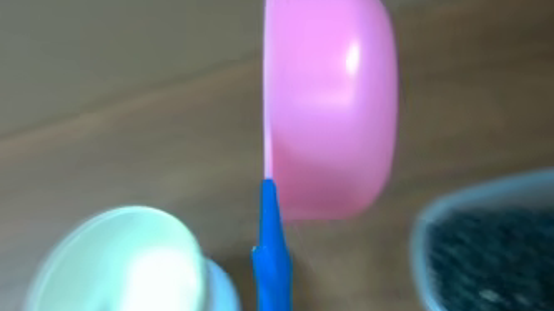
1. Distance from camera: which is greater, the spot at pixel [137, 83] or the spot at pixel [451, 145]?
spot at pixel [137, 83]
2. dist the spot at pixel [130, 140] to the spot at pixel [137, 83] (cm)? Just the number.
8.0
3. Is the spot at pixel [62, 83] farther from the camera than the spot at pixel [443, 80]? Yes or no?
yes
